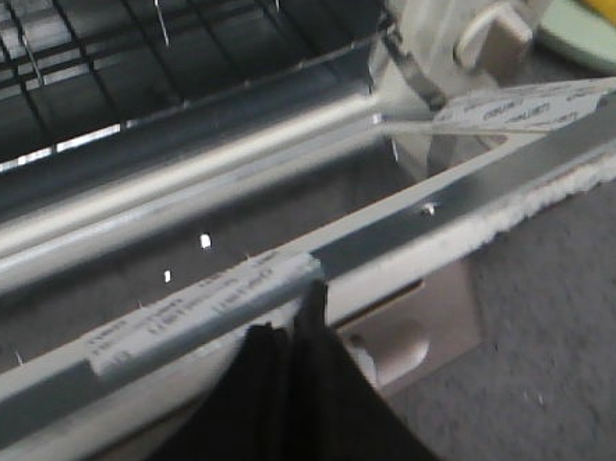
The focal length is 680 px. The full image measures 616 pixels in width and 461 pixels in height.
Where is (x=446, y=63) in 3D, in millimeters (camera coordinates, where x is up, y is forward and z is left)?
(71, 292, -59)

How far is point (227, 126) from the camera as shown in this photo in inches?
11.83

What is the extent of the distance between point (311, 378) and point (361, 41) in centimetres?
21.3

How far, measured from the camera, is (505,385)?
0.29 metres

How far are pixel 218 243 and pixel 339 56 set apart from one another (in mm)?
101

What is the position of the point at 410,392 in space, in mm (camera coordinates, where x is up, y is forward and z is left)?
(-66, 279, -42)

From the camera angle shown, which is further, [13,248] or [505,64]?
[505,64]

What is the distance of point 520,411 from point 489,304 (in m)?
0.05

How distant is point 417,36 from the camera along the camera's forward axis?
0.902 ft

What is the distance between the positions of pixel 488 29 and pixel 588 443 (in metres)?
0.17

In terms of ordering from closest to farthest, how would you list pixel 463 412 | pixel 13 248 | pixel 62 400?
pixel 62 400
pixel 13 248
pixel 463 412

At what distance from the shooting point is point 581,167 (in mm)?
157

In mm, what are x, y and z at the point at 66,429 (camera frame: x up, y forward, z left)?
(-38, 130, 46)

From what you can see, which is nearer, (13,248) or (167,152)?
(13,248)

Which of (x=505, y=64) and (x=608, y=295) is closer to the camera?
(x=505, y=64)

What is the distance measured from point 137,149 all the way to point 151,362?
172mm

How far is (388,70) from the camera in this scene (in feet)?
0.97

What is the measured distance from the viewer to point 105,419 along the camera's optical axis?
0.13m

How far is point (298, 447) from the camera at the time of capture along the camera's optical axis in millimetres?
99

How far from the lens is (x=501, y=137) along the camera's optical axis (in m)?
0.21

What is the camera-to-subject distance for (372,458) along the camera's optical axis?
7.7cm

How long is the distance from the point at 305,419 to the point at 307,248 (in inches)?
2.63

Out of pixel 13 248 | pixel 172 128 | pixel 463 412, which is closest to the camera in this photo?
pixel 13 248
